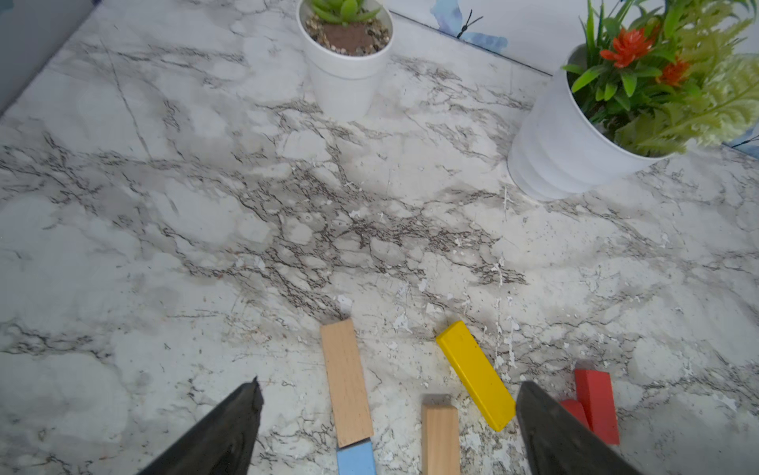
The lateral move that lines the hand up with the tan bar at [346, 380] is 3 cm to the left.
The distance from the camera to the tan bar at [346, 380] is 23 cm.
